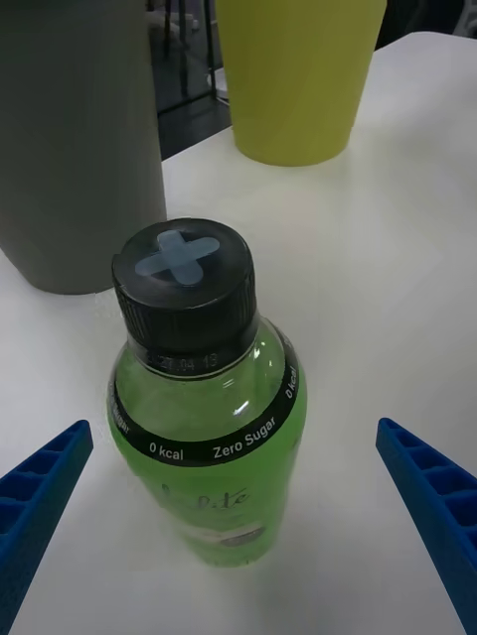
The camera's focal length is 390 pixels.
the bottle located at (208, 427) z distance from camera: 9.7 centimetres
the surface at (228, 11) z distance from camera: 38.4 centimetres
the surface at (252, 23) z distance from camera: 37.3 centimetres
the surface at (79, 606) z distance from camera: 21.2 centimetres
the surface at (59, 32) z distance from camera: 21.0 centimetres
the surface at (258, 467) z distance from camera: 10.6 centimetres
